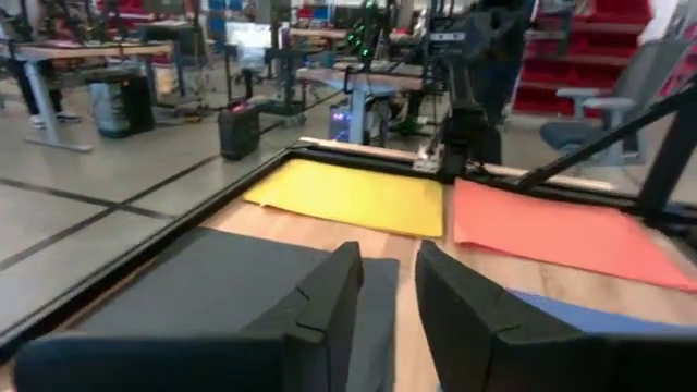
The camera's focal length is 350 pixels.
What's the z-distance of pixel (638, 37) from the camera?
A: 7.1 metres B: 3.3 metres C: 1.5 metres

B

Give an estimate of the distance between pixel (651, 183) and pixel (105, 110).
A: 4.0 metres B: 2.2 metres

A

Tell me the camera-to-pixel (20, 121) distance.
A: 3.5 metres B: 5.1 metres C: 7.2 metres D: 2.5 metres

A

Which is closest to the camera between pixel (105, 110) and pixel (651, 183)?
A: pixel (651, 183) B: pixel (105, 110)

A

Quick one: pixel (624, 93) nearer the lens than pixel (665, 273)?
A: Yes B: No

B

